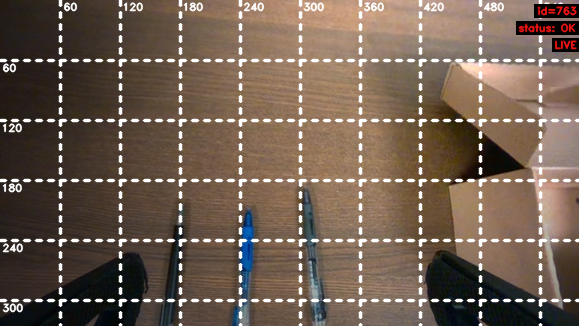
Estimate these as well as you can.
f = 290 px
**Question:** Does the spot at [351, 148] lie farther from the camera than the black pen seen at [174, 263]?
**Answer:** Yes.

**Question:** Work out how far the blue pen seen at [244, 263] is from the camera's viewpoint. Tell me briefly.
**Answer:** 272 millimetres, roughly.

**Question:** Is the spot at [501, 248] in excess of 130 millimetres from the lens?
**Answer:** Yes.

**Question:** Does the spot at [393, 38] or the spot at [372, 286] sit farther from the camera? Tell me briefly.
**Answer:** The spot at [393, 38] is further away.

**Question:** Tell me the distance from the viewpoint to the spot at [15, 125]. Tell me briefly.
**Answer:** Depth: 292 millimetres.

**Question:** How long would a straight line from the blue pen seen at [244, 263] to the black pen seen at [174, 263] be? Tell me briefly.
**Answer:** About 66 millimetres, straight-line.

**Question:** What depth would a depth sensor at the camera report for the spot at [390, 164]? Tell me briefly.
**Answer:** Depth: 316 millimetres.

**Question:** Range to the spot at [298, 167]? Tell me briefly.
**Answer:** I'd estimate 307 millimetres.

